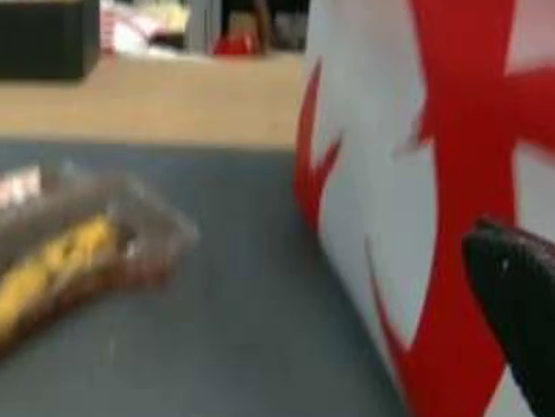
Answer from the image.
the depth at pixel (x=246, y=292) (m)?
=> That's 0.454 meters.
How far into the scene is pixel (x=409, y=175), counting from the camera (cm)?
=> 31.6 centimeters, roughly.
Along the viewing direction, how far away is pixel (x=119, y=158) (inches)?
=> It's 24.2 inches away.
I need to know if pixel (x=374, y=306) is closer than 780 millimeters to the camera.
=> Yes
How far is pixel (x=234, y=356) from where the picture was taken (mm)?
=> Around 400 millimeters.
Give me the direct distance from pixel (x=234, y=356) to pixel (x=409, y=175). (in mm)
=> Around 140 millimeters, point to point.
